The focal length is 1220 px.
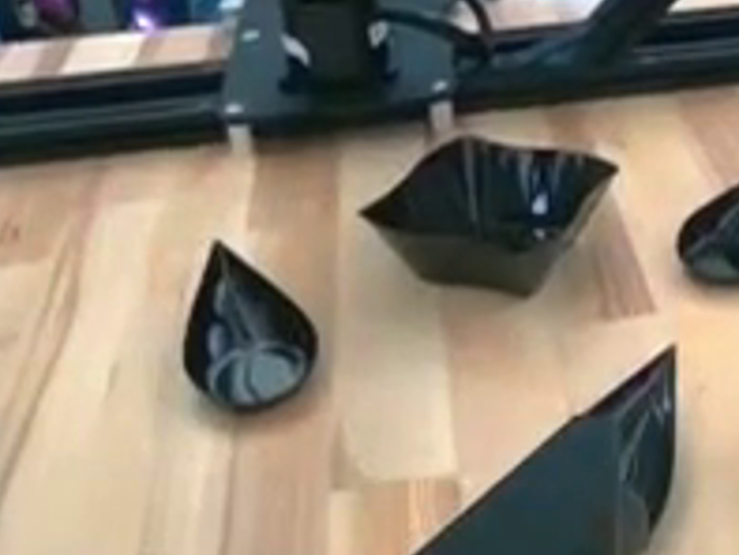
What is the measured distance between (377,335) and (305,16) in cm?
22.5

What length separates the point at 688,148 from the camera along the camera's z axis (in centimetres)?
59.8

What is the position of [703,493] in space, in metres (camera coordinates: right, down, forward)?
(0.110, 0.071, 0.388)

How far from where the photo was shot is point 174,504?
43.1 centimetres

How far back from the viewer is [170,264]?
1.876ft

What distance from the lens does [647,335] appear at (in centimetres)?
46.8

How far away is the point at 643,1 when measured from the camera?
2.092ft

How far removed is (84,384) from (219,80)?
0.842ft

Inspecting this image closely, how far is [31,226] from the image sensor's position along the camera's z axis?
2.046 feet

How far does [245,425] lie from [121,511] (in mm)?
53

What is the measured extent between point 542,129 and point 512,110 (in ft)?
0.09

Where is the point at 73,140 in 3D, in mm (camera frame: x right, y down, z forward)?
(-150, -72, 684)

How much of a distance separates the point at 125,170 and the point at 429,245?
0.22 metres

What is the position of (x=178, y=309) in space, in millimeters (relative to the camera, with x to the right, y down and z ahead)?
(-77, 13, 539)

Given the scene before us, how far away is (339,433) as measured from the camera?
44.8 cm

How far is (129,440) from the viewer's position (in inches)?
18.37

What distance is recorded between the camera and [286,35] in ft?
2.19
